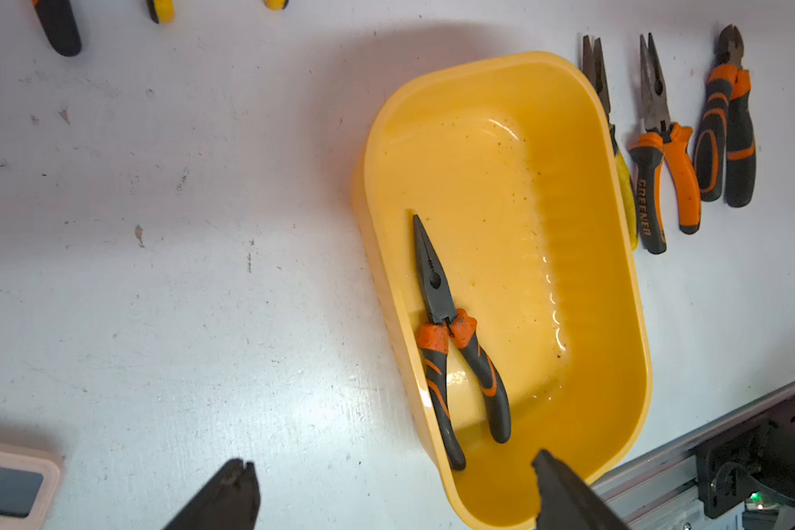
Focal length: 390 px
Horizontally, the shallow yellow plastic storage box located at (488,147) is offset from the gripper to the right.
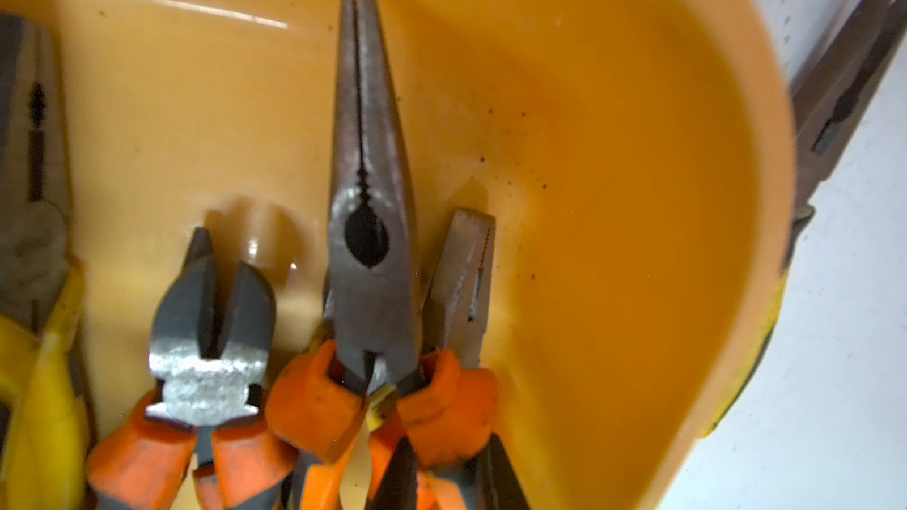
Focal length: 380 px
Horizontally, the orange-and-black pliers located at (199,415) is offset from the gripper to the left.
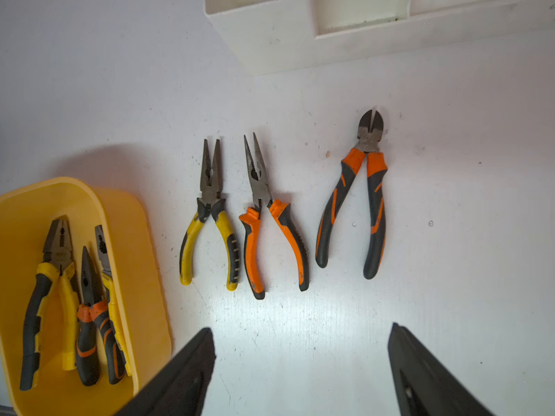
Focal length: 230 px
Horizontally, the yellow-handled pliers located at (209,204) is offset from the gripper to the left.
